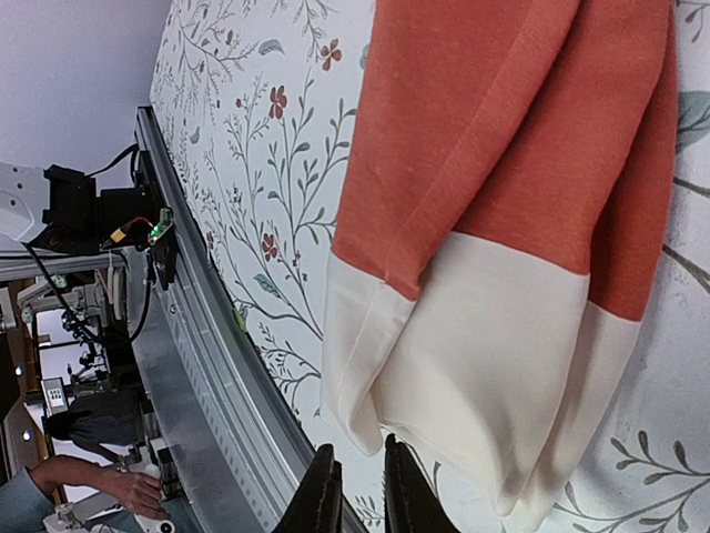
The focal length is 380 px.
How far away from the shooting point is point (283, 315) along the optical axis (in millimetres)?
198

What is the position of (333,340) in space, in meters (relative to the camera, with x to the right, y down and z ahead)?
(-0.008, 0.026, 0.129)

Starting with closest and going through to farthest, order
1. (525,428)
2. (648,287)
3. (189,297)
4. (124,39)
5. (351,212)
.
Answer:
(648,287) < (525,428) < (351,212) < (189,297) < (124,39)

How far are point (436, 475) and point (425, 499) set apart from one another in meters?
0.077

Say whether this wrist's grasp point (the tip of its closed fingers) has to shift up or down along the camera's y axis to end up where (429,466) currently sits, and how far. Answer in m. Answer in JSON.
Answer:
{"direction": "down", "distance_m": 0.026}

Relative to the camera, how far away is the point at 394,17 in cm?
9.5

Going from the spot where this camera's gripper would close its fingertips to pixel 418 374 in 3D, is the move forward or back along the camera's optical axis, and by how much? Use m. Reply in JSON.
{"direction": "forward", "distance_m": 0.028}

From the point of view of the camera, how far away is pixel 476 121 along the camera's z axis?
0.282ft

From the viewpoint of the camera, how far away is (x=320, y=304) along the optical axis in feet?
0.563

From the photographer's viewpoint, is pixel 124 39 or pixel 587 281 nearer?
pixel 587 281

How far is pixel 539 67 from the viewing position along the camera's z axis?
0.235 feet

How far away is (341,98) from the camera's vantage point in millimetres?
146

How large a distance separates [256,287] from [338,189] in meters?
0.093

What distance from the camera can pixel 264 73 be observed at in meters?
0.191

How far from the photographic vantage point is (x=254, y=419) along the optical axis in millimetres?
249

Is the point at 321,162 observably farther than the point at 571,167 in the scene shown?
Yes

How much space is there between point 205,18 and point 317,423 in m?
0.325

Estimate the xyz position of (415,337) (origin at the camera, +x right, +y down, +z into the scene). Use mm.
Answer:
(19, 23, 119)

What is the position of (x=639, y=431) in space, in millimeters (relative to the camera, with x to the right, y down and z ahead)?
(74, 44, 74)

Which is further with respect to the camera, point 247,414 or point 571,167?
point 247,414

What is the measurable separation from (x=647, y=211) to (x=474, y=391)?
0.068m

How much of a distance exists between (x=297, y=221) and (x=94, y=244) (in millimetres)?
297

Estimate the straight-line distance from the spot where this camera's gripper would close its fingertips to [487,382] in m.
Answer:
0.041

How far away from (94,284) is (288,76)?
50.31 inches

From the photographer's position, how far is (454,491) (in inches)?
4.81

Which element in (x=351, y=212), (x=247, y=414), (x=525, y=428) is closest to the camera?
(x=525, y=428)

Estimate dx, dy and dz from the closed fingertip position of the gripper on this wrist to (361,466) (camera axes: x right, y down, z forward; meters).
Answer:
(0.001, 0.044, 0.070)
